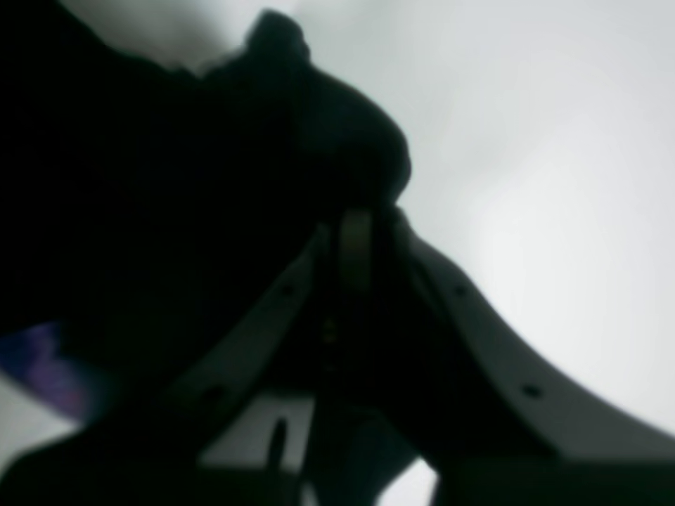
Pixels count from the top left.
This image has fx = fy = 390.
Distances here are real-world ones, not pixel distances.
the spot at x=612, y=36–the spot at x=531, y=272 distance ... 20.8 cm.
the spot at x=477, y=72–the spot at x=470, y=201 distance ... 9.6 cm.
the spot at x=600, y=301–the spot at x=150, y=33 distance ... 36.3 cm.
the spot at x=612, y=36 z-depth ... 29.3 cm.
